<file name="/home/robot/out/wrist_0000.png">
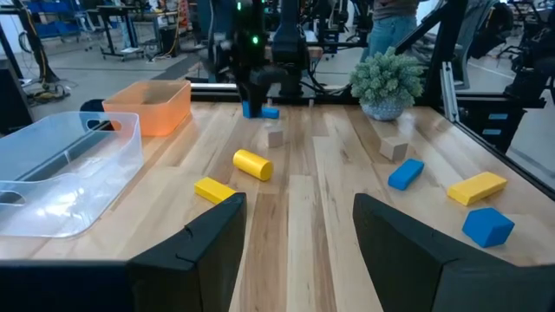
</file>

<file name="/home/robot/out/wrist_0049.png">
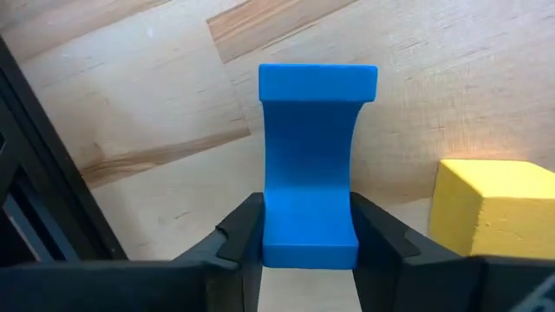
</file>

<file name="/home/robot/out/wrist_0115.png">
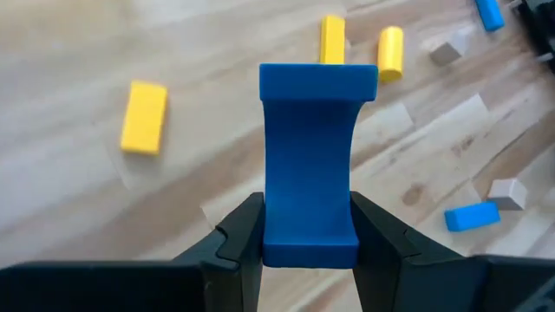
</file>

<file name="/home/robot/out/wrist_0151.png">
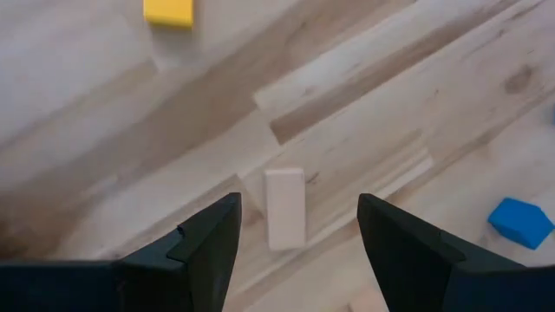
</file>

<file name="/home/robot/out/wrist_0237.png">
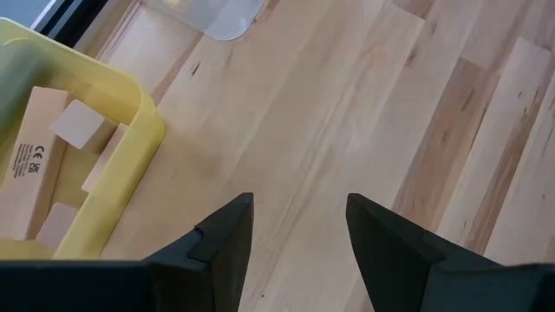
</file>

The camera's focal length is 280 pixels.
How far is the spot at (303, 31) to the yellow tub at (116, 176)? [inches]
8.0 in
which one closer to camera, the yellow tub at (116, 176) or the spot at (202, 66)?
the yellow tub at (116, 176)
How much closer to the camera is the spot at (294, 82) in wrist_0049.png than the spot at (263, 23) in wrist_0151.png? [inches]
4.7 in
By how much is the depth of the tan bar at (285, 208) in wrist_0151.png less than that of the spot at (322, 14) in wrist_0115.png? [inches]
4.7 in
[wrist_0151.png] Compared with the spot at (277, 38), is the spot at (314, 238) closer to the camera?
no
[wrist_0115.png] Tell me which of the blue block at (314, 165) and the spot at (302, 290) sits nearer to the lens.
the blue block at (314, 165)
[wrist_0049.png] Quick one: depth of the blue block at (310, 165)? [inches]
3.8 in
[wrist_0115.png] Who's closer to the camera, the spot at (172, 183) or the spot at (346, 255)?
the spot at (346, 255)
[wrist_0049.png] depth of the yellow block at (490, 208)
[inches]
3.0 in
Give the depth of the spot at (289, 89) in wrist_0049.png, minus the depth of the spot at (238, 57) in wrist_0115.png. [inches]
-8.4 in
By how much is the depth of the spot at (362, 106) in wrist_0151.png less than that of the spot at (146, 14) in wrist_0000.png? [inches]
169.5 in
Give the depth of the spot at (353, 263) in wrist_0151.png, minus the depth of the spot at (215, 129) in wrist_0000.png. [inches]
-13.3 in
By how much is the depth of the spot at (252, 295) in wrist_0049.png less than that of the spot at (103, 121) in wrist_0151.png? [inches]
4.2 in
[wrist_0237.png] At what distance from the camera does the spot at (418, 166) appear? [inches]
9.7 in
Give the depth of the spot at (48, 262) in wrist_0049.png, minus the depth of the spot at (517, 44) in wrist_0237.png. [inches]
-5.6 in
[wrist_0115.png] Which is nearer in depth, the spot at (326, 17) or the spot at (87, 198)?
the spot at (87, 198)
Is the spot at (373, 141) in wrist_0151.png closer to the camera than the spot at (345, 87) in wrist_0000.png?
yes
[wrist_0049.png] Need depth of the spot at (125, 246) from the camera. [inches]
5.1 in
